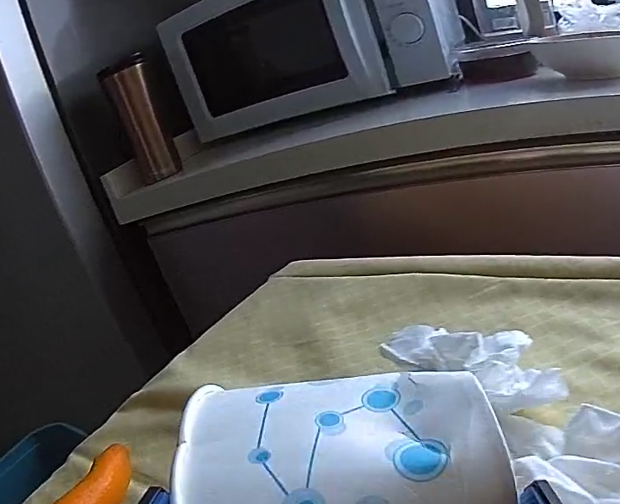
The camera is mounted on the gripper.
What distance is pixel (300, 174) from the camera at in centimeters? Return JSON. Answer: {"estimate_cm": 64.4}
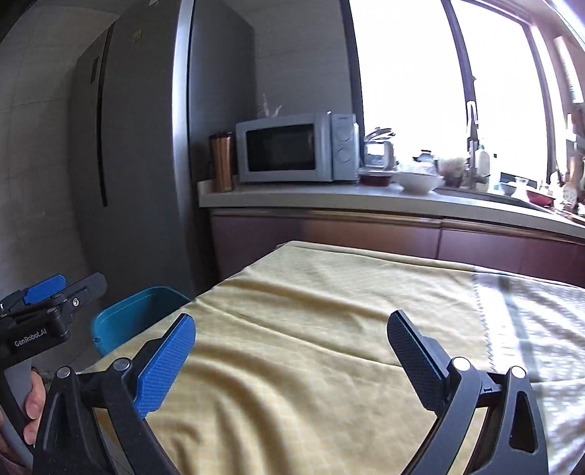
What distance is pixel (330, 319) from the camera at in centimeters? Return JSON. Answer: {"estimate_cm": 26.5}
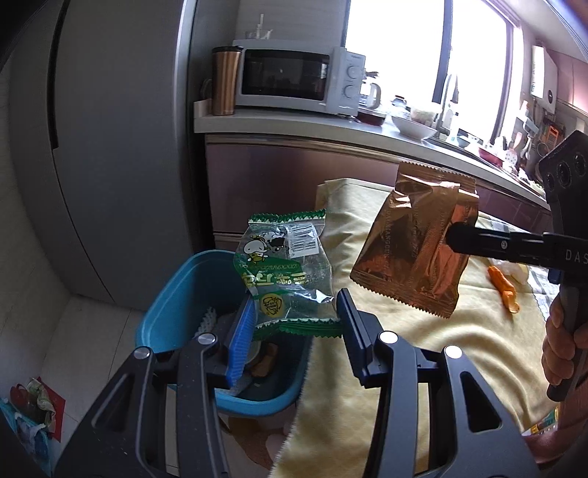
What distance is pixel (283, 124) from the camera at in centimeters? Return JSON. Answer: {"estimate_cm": 52.0}
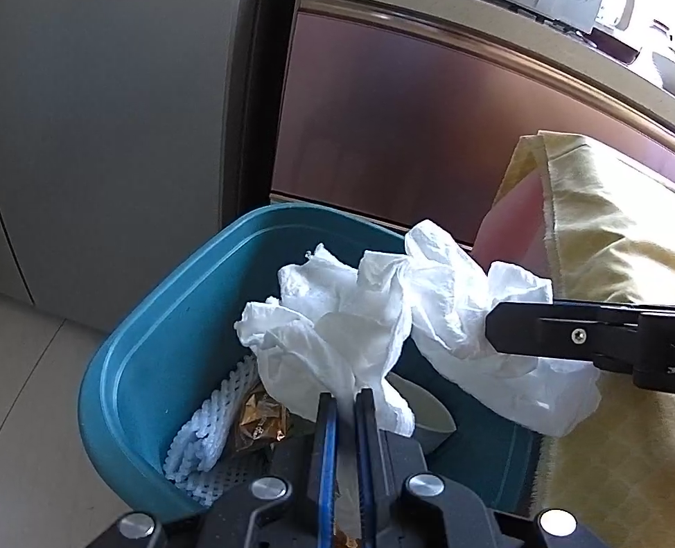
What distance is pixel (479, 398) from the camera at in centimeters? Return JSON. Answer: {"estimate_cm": 15.3}
